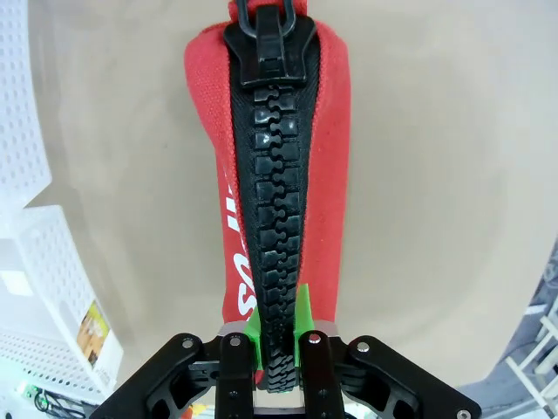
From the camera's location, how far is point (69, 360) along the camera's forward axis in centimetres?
29.7

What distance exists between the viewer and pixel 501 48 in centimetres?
17.5

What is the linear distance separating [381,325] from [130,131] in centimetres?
28.5

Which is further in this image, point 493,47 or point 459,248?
point 459,248

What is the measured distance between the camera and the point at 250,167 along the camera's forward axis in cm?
8.9

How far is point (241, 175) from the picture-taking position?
0.093 metres

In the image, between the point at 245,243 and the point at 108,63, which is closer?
the point at 245,243

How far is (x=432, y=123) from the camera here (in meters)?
0.206

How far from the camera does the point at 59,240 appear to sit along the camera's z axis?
230mm

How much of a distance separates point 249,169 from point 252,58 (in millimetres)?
33

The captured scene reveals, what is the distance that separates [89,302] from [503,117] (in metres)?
0.408

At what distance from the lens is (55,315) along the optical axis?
20.1 centimetres

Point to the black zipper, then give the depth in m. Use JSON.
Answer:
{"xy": [275, 191], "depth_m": 0.091}

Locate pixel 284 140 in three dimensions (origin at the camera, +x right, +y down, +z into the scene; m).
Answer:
(0.001, -0.021, 0.088)

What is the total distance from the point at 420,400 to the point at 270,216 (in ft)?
0.238

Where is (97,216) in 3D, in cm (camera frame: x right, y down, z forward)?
(-15.8, 0.2, 24.2)

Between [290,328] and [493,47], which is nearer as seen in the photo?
[290,328]

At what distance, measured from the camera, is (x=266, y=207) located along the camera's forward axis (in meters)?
0.093
